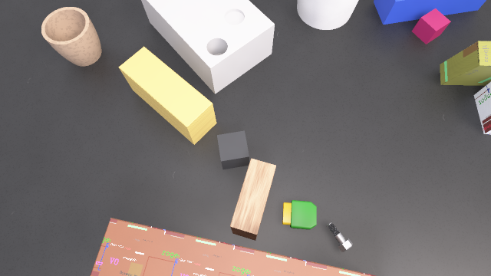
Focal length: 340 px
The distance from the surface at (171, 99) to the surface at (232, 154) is 8.7 centimeters.
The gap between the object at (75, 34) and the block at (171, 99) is 6.2 centimeters.
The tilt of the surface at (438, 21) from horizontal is 0°.
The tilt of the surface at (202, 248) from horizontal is 0°.
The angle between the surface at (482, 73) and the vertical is 15°.
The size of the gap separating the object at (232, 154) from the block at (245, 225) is 1.1 centimeters.
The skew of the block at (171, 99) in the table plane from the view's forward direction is 47°.
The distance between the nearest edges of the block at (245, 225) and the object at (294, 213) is 1.8 centimeters.
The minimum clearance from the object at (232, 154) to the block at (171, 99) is 2.1 centimeters.
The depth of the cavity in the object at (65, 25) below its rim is 5.0 centimeters.
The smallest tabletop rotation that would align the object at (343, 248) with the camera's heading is 33°.
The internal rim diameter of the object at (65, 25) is 4.6 centimeters.
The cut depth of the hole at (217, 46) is 2.8 centimeters.
